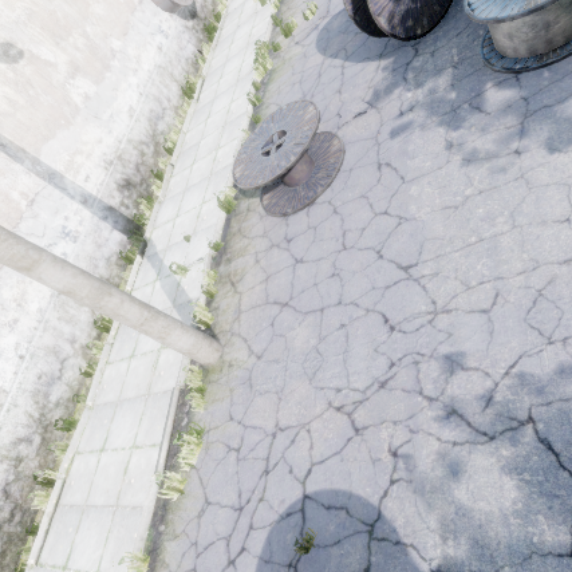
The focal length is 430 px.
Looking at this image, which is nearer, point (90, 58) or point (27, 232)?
point (27, 232)

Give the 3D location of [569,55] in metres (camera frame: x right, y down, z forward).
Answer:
(4.04, -3.24, 5.99)

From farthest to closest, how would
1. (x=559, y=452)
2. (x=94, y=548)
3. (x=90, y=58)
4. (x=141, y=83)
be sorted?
(x=141, y=83), (x=90, y=58), (x=94, y=548), (x=559, y=452)

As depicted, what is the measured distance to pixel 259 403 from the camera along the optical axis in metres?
6.46

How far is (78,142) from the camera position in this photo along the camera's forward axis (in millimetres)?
12140

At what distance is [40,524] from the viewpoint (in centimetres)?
829

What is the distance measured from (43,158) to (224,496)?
9.42 meters

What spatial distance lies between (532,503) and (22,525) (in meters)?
9.38

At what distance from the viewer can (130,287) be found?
36.9ft

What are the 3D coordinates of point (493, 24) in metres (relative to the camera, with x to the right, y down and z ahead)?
(3.13, -3.88, 6.47)

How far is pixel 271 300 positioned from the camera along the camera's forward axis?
7513 mm

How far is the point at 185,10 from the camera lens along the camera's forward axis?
1741cm

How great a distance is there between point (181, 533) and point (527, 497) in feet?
15.7

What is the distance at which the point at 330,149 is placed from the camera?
864cm

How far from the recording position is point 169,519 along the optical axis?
21.1 ft

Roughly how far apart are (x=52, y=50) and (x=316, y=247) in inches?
388

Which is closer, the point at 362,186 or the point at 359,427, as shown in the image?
the point at 359,427

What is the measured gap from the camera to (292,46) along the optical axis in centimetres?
1251

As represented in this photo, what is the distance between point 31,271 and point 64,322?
5164 mm

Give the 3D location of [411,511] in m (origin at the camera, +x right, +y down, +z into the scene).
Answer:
(1.34, 2.38, 4.26)

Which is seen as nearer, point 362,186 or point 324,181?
point 362,186

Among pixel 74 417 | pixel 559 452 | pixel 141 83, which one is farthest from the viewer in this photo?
pixel 141 83

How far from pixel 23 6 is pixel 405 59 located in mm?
9907
